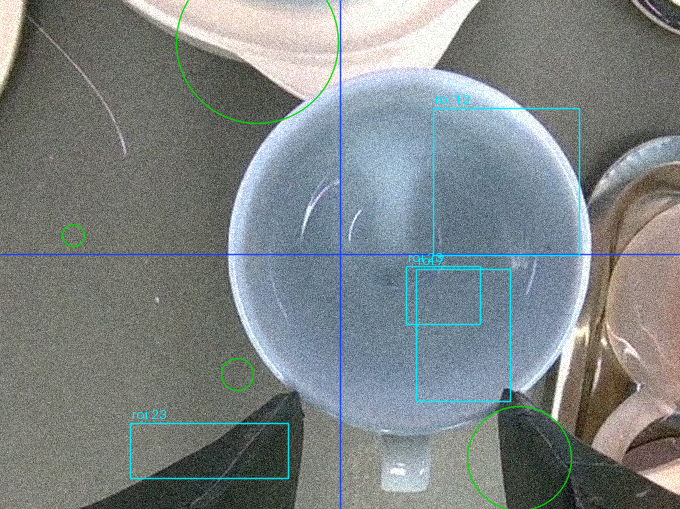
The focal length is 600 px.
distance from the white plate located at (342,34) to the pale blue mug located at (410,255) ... 80 mm
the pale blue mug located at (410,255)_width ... 86 mm
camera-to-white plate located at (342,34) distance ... 202 mm
